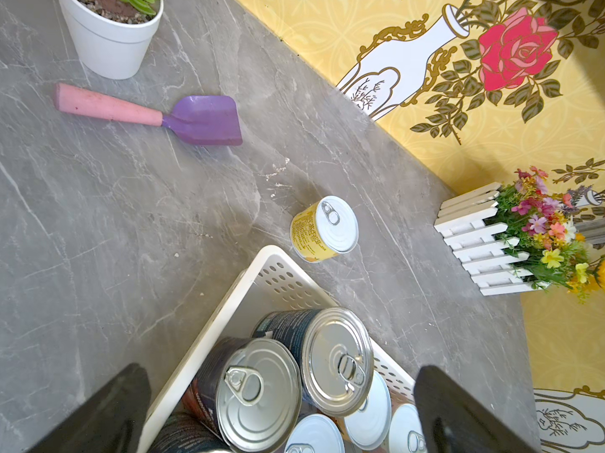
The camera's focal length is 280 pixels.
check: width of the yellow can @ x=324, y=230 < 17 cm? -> yes
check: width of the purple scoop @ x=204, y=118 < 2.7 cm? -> no
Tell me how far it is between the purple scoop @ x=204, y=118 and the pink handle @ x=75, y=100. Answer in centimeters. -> about 13.9 cm
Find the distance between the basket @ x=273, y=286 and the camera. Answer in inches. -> about 13.3 in
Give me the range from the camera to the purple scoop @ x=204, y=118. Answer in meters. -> about 0.369 m
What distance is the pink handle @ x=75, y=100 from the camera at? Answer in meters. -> about 0.277 m
